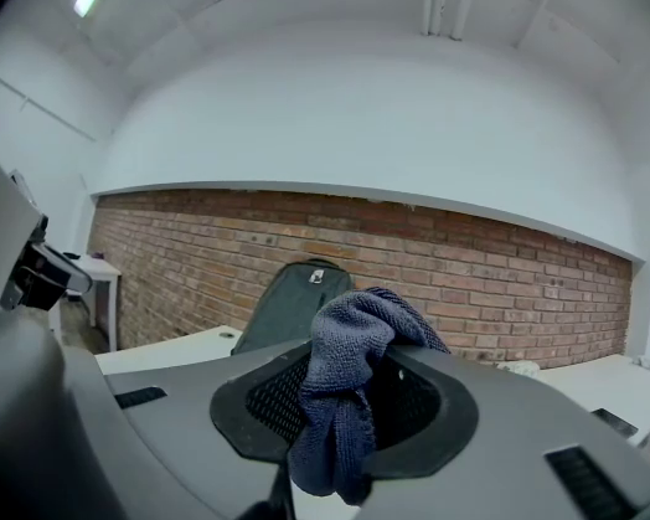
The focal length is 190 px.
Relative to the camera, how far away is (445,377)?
6.0 cm

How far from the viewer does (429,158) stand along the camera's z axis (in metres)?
0.572

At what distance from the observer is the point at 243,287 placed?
2.800 ft

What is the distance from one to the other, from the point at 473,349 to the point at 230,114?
1.639 m

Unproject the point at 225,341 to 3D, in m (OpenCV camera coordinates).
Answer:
(-0.403, 0.329, 0.690)

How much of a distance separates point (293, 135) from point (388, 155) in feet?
1.359

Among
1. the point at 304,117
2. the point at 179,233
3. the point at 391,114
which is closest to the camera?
the point at 391,114

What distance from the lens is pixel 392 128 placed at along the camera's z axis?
0.612 metres

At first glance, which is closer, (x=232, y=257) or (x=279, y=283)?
(x=279, y=283)

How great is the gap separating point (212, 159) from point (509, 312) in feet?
5.087

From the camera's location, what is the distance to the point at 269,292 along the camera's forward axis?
2.091ft

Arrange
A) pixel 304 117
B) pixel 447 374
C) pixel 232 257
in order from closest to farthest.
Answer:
pixel 447 374 < pixel 304 117 < pixel 232 257

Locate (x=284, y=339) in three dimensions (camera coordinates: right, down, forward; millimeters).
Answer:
(-113, 219, 499)

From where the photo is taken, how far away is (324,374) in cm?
8.4

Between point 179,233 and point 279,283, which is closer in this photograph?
point 279,283

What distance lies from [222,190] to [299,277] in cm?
71.5

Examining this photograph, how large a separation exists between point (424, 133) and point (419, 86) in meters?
0.310

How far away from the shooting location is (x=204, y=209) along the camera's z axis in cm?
97.6

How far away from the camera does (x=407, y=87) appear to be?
0.610m

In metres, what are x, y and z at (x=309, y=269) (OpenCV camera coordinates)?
(-0.059, 0.038, 0.712)

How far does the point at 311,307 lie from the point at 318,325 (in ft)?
1.591

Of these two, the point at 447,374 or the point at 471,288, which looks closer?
the point at 447,374

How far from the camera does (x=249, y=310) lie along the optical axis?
2.734 ft
